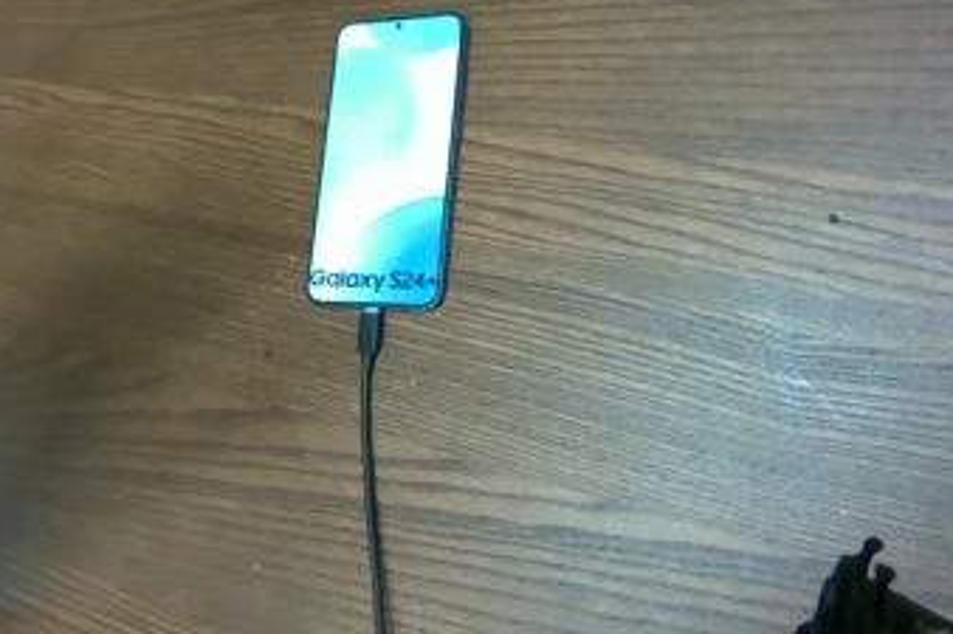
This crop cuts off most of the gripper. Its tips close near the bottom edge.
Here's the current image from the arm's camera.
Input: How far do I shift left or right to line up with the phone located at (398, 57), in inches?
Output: right: 0.5
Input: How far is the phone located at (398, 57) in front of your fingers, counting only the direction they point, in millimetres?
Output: 424
